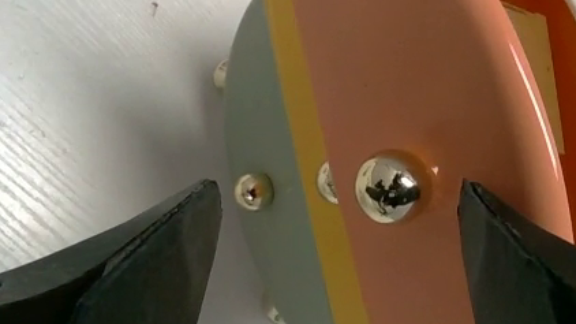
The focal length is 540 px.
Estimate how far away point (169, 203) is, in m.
0.126
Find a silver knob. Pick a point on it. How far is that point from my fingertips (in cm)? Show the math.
Where the fingertips would meet: pixel (338, 193), depth: about 14.9 cm
Silver knob: pixel (385, 186), depth: about 15.6 cm
Forward = object depth - fingertip depth = 15.6 - 14.9 = 0.7 cm
Right of the fingertips: about 1.4 cm
Down from the fingertips: about -0.1 cm
Straight-line distance = sqrt(forward^2 + right^2 + down^2) = sqrt(0.7^2 + 1.4^2 + (-0.1)^2) = 1.6 cm
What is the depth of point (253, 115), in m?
0.310
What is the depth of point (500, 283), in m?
0.109
